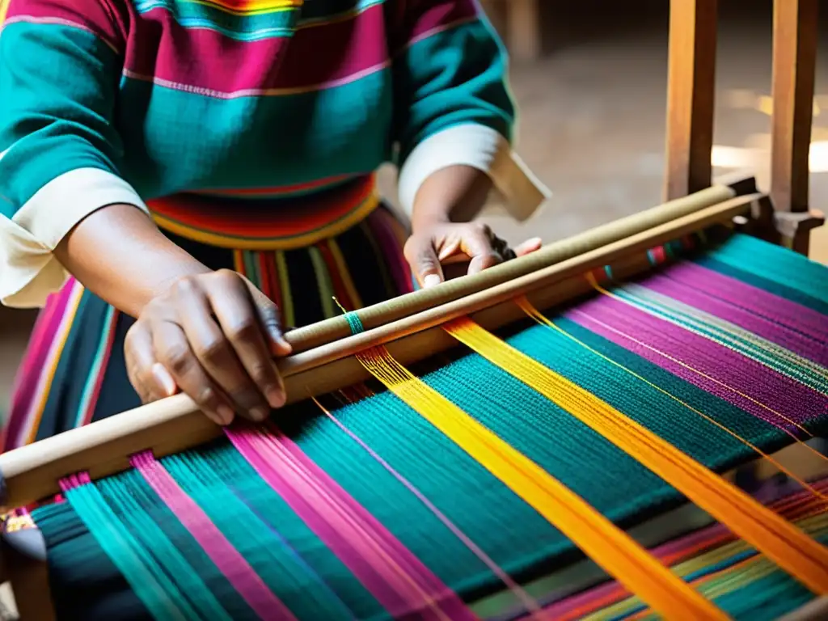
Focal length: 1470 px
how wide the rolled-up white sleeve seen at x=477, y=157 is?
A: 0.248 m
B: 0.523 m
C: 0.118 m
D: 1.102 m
C
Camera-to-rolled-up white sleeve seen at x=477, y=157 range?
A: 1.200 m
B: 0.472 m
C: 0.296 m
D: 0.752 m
A
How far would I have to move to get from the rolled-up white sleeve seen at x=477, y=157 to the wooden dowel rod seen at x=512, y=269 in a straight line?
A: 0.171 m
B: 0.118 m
A
